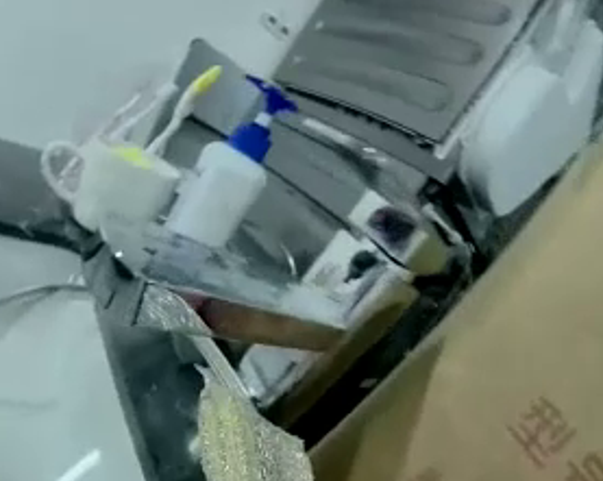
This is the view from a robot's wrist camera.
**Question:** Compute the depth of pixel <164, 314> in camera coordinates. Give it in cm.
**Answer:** 8.5 centimetres, roughly.

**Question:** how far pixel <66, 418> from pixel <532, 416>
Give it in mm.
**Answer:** About 257 millimetres.

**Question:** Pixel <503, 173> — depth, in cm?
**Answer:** It's about 53.7 centimetres away.

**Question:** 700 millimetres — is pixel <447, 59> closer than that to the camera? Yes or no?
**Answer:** yes

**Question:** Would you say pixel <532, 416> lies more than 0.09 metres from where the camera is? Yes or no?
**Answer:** yes

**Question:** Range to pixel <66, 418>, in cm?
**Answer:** Roughly 14.6 centimetres from the viewpoint.

